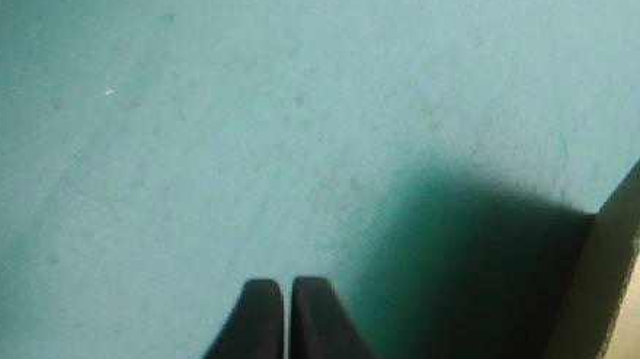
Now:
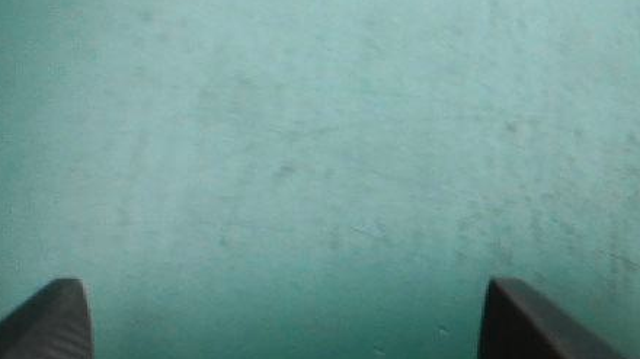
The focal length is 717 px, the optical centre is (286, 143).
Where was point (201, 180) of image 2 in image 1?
[296, 264]
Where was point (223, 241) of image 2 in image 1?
hidden
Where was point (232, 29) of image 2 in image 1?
[361, 142]
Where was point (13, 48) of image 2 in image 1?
[192, 94]
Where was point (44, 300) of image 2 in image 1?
on the gripper
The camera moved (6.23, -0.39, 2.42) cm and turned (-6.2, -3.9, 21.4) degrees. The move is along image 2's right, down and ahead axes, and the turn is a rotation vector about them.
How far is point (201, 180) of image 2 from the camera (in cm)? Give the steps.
In image 1: (296, 264)
Lens distortion: small
Corrected for the turn = (296, 264) rotated by (6.2, 3.9, -21.4) degrees = (372, 167)
Disparity in x = 372 - 201 = 171 px
Pixels from centre = 372 - 286 = 86 px
Depth = (focal length * move right - pixels from centre * move ahead) / disparity = (717 * 6.23 - 86 * 2.42) / 171 = (4466.91 - 208.12) / 171 = 4258.79 / 171 = 24.9 cm
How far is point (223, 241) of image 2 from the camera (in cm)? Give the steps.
In image 1: hidden, so can't triangulate
Estimated depth ~ 24.5 cm
